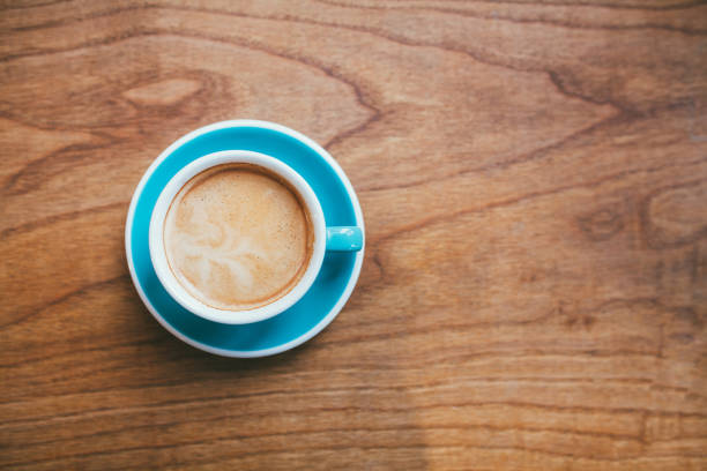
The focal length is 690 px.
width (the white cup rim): 97 millimetres
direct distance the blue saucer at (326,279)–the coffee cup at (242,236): 56 millimetres
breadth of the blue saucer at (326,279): 141 millimetres
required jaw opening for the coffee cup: 101 millimetres
